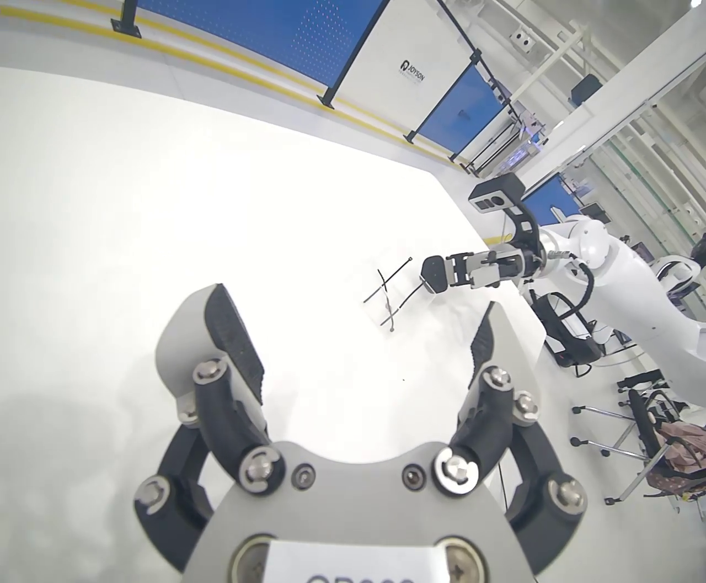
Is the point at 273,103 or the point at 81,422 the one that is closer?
the point at 81,422

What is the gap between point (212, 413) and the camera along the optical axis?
0.067 metres

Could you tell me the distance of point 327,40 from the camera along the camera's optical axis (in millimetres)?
1864

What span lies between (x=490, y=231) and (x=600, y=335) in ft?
4.938

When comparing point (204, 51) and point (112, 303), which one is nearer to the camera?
point (112, 303)

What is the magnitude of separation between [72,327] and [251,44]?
7.678 ft

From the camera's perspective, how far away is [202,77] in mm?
1461

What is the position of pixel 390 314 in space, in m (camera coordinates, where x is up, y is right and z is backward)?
(-0.031, 0.042, -0.350)

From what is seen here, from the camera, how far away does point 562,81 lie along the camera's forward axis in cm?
369.4

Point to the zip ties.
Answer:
(385, 284)

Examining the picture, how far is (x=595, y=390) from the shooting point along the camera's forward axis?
239.9 cm

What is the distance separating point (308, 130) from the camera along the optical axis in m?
1.898

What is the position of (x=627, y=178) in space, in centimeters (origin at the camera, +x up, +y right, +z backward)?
(170.7, 406.2, -366.0)

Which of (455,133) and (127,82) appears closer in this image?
(127,82)

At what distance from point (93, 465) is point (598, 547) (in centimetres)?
236.0

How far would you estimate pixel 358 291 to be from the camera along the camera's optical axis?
339 millimetres

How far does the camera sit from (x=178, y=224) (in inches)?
9.38

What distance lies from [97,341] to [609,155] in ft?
18.846
